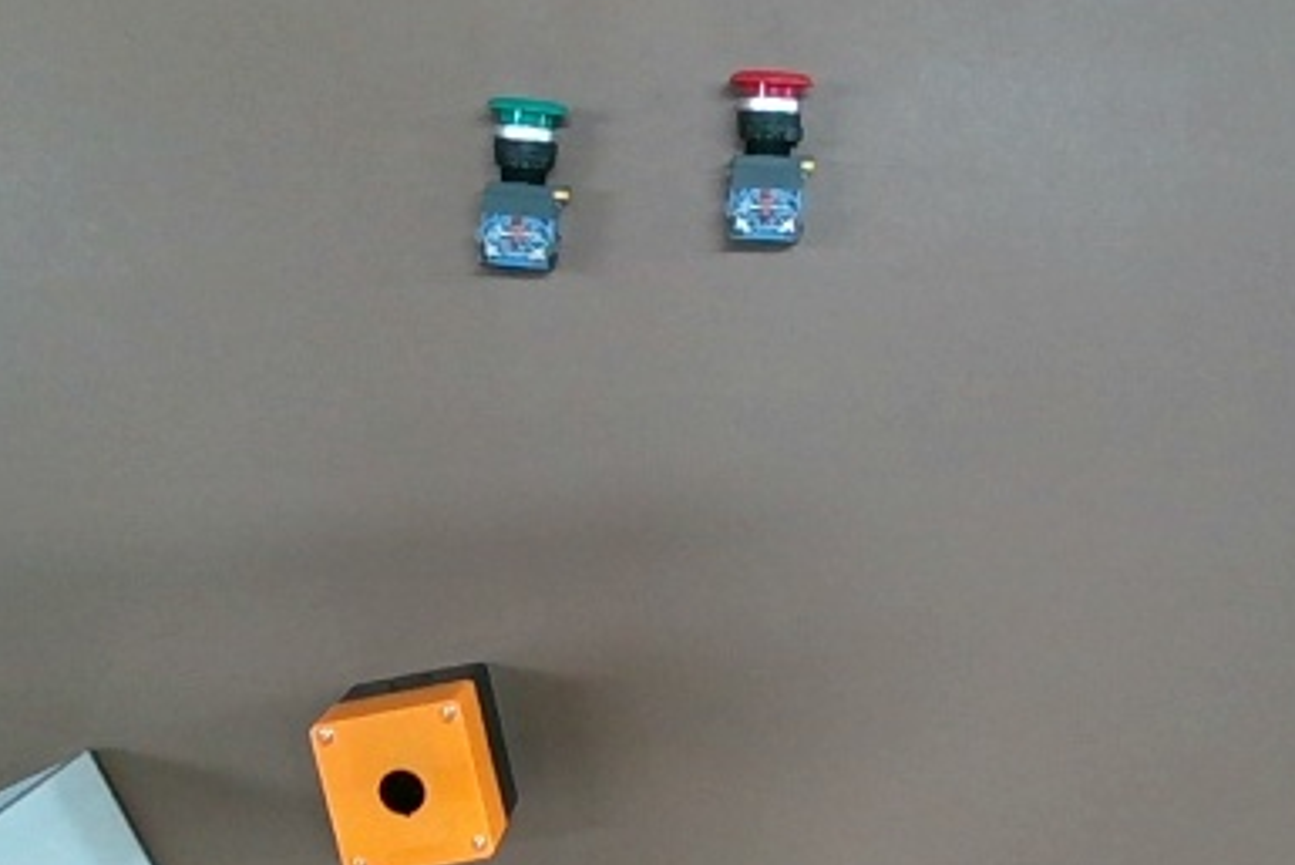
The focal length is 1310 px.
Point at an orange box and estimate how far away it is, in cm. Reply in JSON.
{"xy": [412, 752], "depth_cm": 60.3}
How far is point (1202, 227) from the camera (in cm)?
62.5
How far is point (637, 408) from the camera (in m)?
0.64
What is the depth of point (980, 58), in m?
0.61
